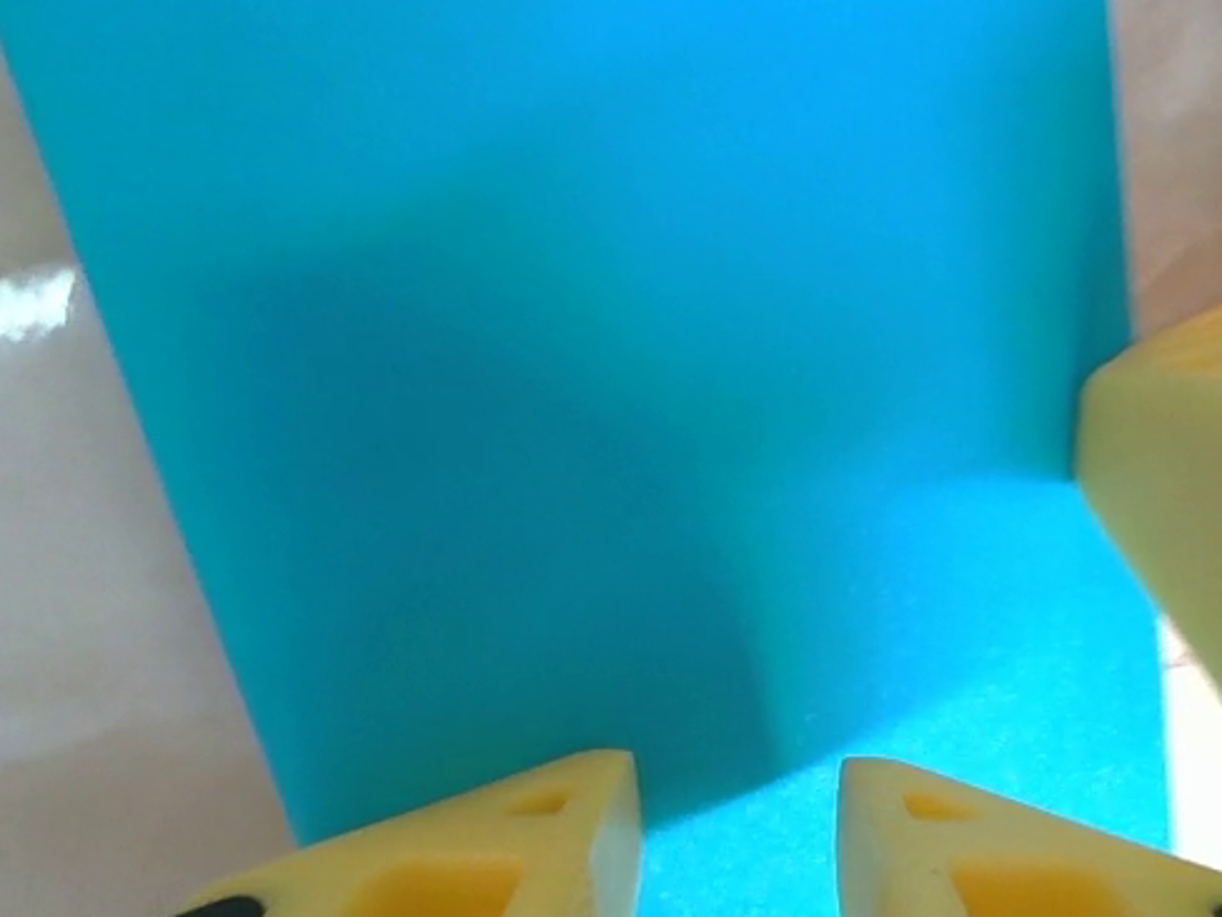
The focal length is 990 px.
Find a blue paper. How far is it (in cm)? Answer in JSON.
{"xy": [592, 221], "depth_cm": 8.1}
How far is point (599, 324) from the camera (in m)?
0.084
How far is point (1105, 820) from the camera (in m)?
0.125
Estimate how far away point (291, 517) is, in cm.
7.7
